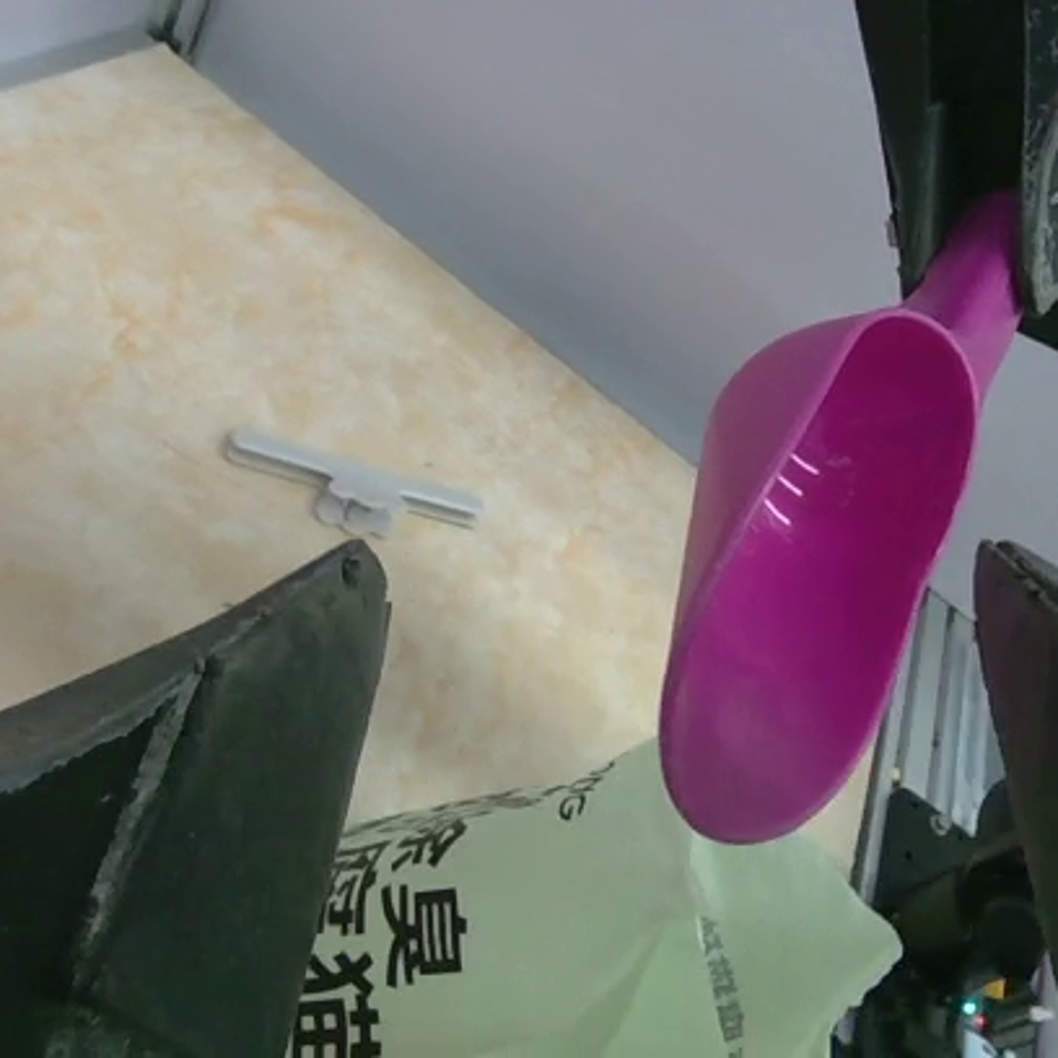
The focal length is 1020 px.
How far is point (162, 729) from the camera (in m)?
0.086
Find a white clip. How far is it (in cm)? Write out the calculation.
Location: (364, 499)
Edge pixels: (340, 524), (357, 464)
Span in the image = √((357 − 340)² + (524 − 464)²) = 62 px
Real span ≈ 3.6 cm
Distance = focal length × real span ÷ span in the image = 1020 × 3.6 ÷ 62 = 59.2 cm
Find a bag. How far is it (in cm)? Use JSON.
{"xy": [561, 921], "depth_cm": 22.4}
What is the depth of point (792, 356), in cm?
20.3
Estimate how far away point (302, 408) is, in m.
0.596
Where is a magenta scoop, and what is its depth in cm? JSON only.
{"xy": [836, 455], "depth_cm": 22.3}
